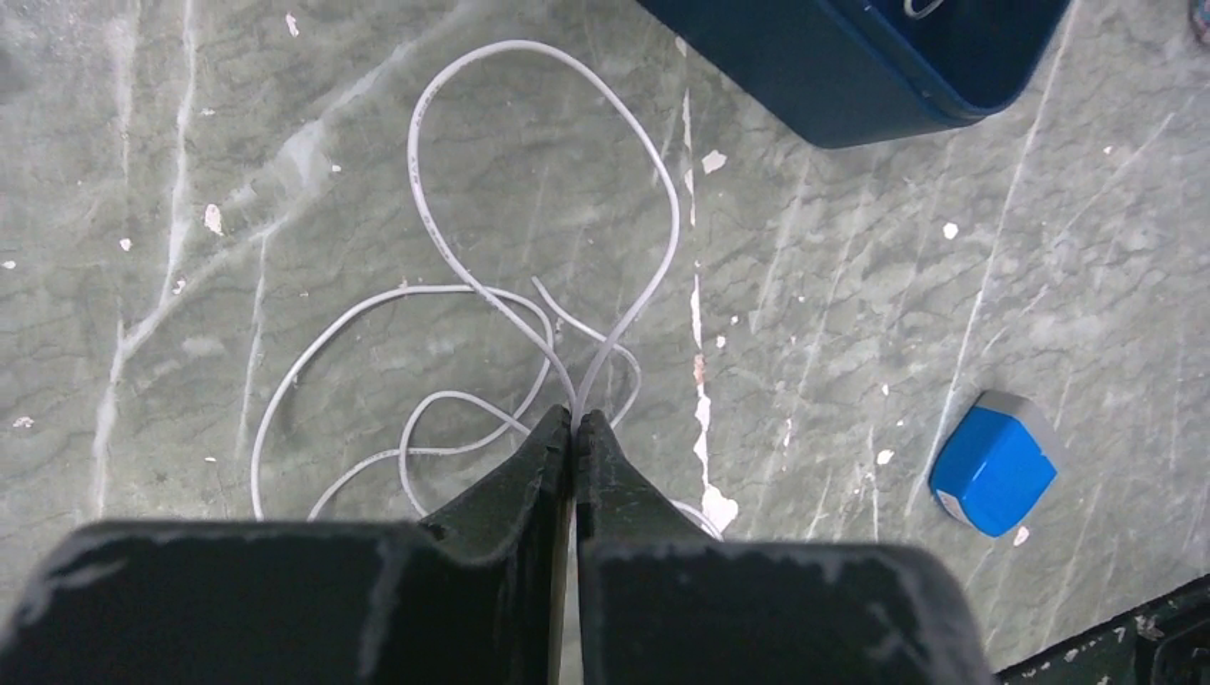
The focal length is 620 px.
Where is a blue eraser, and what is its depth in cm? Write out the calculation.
Location: (993, 470)
Edges: (959, 518), (1037, 407)
Size in the image = √((1037 − 959)² + (518 − 407)²) = 136 px
Physical size ≈ 5.6 cm
Depth = focal length × physical size / size in the image = 620 × 5.6 / 136 = 25.5 cm
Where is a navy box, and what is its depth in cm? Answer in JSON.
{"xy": [863, 74], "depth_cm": 16.3}
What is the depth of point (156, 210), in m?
0.149
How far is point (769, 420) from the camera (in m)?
0.227
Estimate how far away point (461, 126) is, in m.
0.171
